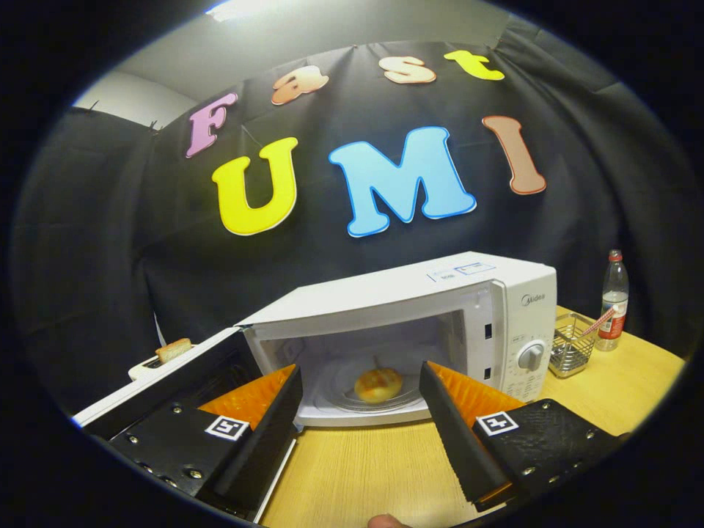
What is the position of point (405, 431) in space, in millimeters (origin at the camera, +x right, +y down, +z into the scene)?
(71, 264, 247)

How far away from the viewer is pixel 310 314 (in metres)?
0.23

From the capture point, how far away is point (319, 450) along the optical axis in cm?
23.3

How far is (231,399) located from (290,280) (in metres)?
0.57

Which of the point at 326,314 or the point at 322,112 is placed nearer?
the point at 326,314

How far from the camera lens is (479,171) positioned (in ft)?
1.77

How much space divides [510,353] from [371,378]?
206 millimetres

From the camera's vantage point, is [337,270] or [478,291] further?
[337,270]

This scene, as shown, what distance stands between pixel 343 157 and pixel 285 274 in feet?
1.34

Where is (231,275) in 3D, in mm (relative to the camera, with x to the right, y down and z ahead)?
(-367, 36, 665)

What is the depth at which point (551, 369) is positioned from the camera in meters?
0.27

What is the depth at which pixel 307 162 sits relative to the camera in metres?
0.63

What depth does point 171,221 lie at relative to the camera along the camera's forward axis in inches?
26.75

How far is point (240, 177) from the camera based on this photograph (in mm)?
657

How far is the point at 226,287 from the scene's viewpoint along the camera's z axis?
66.7 cm

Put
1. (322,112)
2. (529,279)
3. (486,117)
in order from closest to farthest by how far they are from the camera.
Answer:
(529,279)
(486,117)
(322,112)

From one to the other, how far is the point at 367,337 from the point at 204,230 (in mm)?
625

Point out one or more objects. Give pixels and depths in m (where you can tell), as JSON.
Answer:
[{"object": "microwave", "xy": [472, 314], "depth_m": 0.212}, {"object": "glass turntable", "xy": [340, 392]}, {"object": "wooden table", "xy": [368, 470]}]
